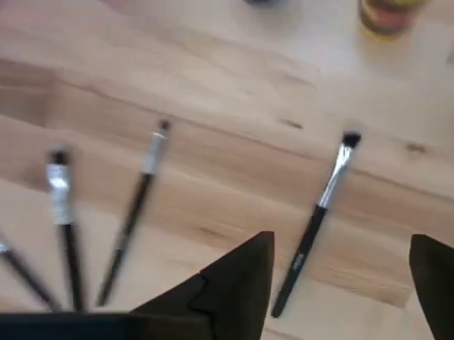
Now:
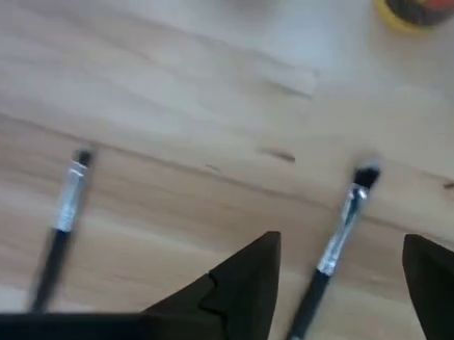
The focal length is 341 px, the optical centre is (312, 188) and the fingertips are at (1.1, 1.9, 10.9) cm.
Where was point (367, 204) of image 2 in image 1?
[352, 160]
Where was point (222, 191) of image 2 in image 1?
[254, 150]
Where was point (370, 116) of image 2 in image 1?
[355, 98]
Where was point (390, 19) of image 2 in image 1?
[366, 32]
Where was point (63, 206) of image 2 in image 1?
[148, 158]
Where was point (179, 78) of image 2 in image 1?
[226, 72]
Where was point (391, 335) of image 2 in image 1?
[375, 259]
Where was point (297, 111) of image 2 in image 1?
[306, 95]
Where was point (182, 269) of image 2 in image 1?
[224, 203]
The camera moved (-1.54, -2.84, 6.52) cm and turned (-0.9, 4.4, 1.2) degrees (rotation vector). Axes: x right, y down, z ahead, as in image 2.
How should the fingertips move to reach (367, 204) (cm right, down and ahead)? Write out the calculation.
Match in image 1: (352, 160)
Lens distortion: small
Without the rotation = (352, 160) rotated by (0.9, -4.4, -1.2) degrees = (325, 154)
Shift in y = 154 - 204 = -50 px
Pixels from centre = 154 - 188 = -34 px
Depth = (focal length · move down - pixels from centre · move ahead) / shift = (341 · (-2.84) - (-34) · 6.52) / (-50) = (-968.44 - (-221.68)) / (-50) = -746.76 / (-50) = 14.9 cm
Right of the camera = (x - centre x) · depth / focal length = (367 - 312) · 14.9 / 341 = 2.4 cm
Down from the camera = (y - centre y) · depth / focal length = (204 - 188) · 14.9 / 341 = 0.7 cm
Offset = (right, down, depth) - fingertips = (2.4, 0.7, 14.9) - (1.1, 1.9, 10.9) = (1.3, -1.2, 4.0) cm
Would closing now pinch that exact spot? no
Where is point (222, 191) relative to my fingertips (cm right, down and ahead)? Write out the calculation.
Match in image 1: (254, 150)
Lens distortion: small
Without the rotation = (254, 150) rotated by (0.9, -4.4, -1.2) degrees = (226, 145)
Shift in y = 145 - 191 = -46 px
Pixels from centre = 145 - 188 = -43 px
Depth = (focal length · move down - pixels from centre · move ahead) / shift = (341 · (-2.84) - (-43) · 6.52) / (-46) = (-968.44 - (-280.36)) / (-46) = -688.08 / (-46) = 15.0 cm
Right of the camera = (x - centre x) · depth / focal length = (222 - 312) · 15.0 / 341 = -4.0 cm
Down from the camera = (y - centre y) · depth / focal length = (191 - 188) · 15.0 / 341 = 0.1 cm
Offset = (right, down, depth) - fingertips = (-4.0, 0.1, 15.0) - (1.1, 1.9, 10.9) = (-5.1, -1.8, 4.1) cm
Would closing now pinch that exact spot? no
